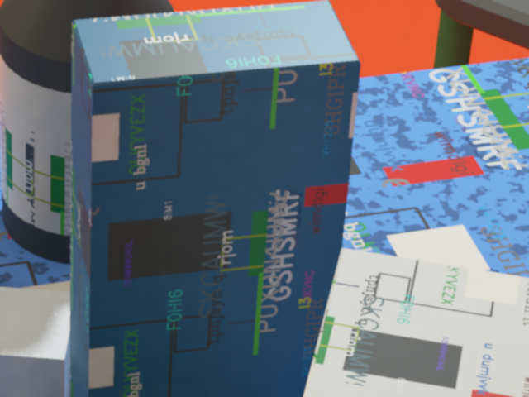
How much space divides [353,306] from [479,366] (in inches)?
1.58

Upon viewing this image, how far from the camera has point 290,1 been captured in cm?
247.9

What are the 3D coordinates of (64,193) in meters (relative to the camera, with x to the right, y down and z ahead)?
(-0.080, -0.002, 0.842)

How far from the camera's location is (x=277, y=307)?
0.719 metres

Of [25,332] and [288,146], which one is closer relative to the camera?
[288,146]

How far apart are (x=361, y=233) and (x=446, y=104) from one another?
11.0 centimetres

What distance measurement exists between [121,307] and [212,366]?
45mm

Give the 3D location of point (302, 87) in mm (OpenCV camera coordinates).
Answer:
(12, -35, 666)

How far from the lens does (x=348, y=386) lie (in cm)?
55.1

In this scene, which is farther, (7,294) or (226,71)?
(7,294)

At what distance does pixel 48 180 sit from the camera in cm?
84.0

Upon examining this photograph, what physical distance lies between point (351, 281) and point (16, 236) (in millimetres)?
311

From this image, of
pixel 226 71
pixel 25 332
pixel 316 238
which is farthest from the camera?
pixel 25 332

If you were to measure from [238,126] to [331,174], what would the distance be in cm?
4.0

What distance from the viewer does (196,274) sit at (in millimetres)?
702

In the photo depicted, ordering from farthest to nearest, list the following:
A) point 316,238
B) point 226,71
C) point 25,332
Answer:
1. point 25,332
2. point 316,238
3. point 226,71

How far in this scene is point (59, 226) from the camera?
85.2 centimetres

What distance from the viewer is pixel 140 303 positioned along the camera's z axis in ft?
2.308

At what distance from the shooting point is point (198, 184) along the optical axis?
2.229 feet

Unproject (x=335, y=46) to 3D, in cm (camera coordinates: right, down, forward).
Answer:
(2.3, -4.8, 67.2)

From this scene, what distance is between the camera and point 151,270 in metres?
0.696

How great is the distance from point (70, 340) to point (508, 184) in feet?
0.832
